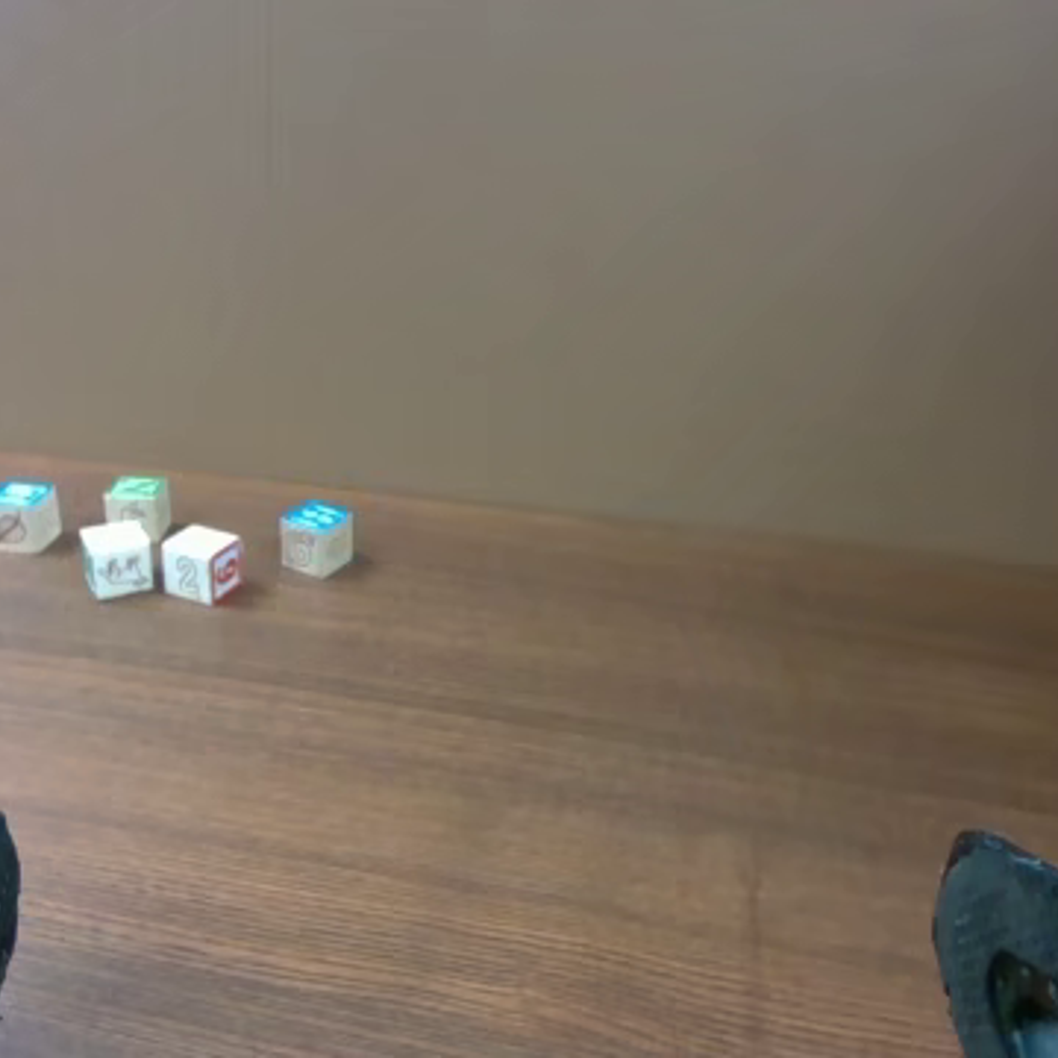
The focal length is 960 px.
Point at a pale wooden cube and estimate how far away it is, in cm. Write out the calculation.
Location: (204, 553)
Endpoints: (166, 565), (242, 565)
Apparent span = 242 - 166 = 76 px
Real span ~ 3.9 cm
Distance = focal length * real span / apparent span = 960 * 3.9 / 76 = 49.3 cm
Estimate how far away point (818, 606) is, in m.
0.540
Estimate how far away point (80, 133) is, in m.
0.583
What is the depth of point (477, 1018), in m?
0.291
